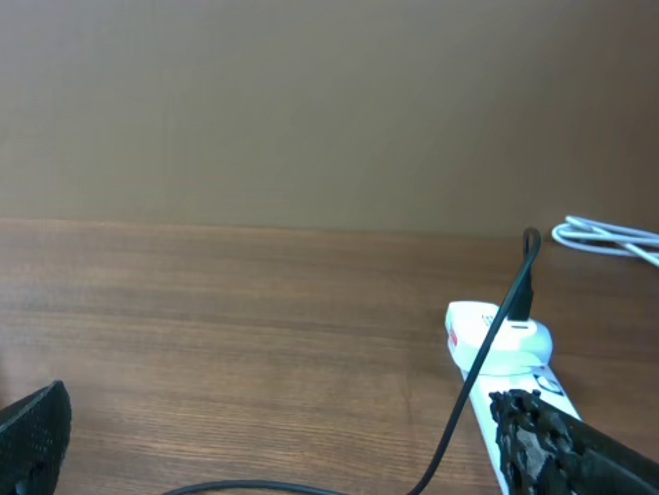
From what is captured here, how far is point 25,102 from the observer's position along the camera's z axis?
1.830 feet

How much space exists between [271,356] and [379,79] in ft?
1.194

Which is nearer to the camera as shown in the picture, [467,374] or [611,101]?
[467,374]

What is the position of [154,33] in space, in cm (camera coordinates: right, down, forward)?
(-21.6, -26.4, 52.6)

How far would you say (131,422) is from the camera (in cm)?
30.7

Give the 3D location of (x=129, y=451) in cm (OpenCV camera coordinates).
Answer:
(-13.5, 13.7, 28.6)

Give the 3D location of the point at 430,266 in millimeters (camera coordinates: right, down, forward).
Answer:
(121, 23, 559)

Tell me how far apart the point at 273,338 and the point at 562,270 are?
36.8 cm

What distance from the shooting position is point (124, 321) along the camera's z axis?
0.420m

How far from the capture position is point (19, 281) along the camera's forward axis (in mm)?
473

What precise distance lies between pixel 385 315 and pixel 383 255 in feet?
0.451

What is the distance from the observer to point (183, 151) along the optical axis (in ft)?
1.939

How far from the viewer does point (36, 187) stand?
0.610m

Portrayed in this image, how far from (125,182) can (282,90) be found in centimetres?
25.9

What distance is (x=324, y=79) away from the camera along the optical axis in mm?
554

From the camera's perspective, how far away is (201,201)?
2.043ft

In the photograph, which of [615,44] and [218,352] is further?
[615,44]

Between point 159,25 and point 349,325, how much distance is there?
1.386 ft

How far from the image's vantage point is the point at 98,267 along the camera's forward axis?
50.9cm

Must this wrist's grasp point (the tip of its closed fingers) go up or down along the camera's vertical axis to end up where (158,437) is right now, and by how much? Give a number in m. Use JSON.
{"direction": "down", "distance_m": 0.098}

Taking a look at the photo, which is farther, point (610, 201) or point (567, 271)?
point (610, 201)

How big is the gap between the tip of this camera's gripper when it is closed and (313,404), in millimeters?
259

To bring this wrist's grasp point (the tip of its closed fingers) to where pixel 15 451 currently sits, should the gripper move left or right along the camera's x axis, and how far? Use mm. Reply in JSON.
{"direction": "left", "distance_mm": 44}

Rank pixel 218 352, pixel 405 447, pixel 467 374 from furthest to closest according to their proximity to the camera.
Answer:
1. pixel 218 352
2. pixel 467 374
3. pixel 405 447

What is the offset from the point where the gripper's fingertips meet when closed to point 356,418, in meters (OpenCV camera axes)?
(0.029, 0.091, 0.235)

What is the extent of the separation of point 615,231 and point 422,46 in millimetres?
362

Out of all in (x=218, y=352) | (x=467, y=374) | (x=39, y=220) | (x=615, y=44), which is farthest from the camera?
(x=39, y=220)
